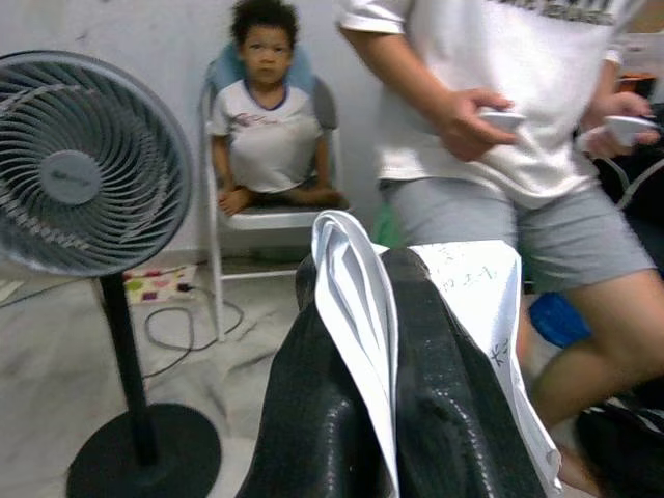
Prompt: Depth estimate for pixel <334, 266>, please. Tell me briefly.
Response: Around 73 millimeters.

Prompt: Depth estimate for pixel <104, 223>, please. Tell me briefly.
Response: Around 510 millimeters.

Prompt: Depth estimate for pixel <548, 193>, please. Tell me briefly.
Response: Around 705 millimeters.

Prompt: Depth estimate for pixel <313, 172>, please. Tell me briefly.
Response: Around 1204 millimeters.

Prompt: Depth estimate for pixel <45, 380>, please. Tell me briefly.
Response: Around 1010 millimeters.

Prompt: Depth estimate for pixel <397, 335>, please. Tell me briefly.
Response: Around 62 millimeters.

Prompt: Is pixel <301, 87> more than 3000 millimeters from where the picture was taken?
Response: No.

